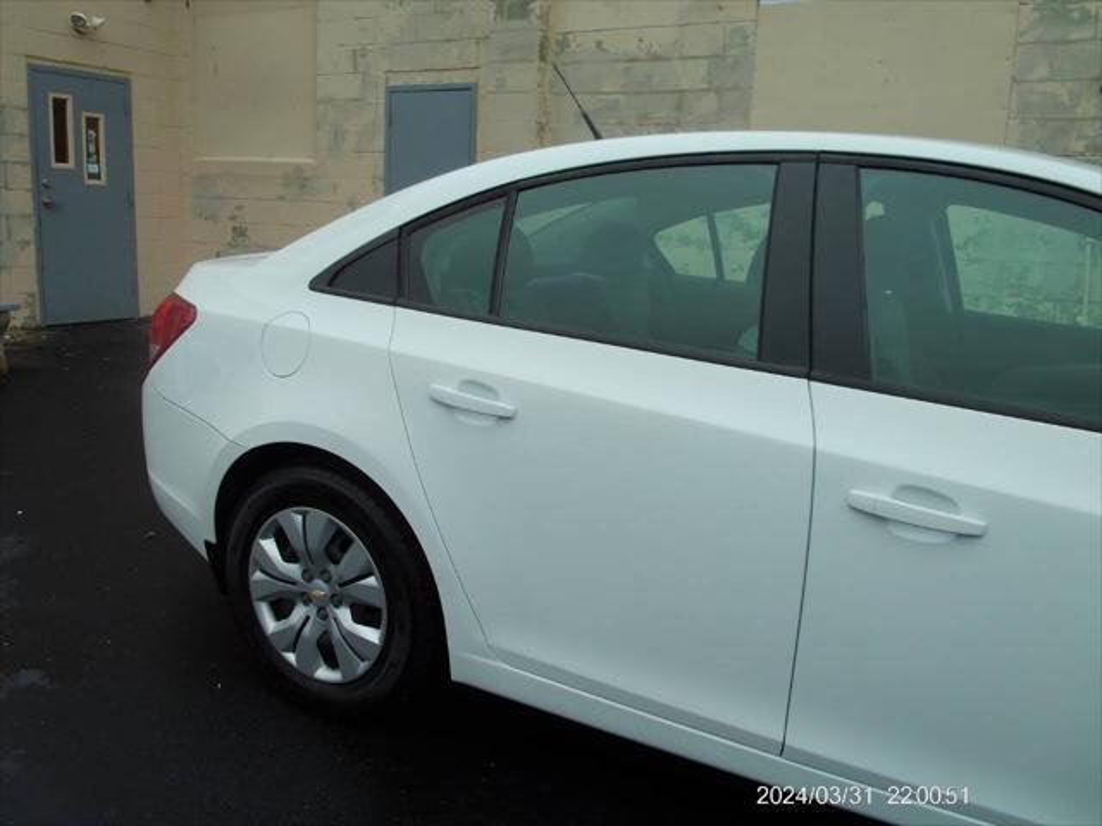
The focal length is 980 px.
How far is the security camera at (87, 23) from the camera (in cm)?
917.6
